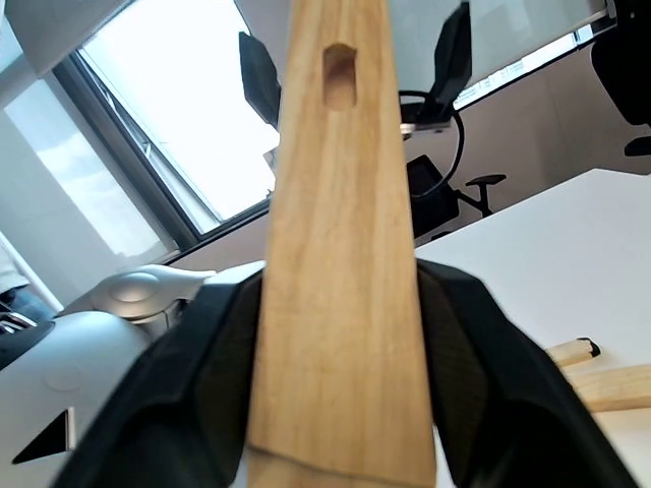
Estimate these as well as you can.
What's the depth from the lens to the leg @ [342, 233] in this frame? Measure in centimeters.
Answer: 8.5 centimeters
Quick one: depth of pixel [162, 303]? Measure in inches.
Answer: 11.3 inches
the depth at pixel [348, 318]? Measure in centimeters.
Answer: 7.7 centimeters
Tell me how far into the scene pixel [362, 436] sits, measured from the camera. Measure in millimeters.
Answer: 68 millimeters
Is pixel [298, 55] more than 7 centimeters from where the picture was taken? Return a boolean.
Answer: true
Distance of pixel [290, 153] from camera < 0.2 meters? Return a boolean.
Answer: true
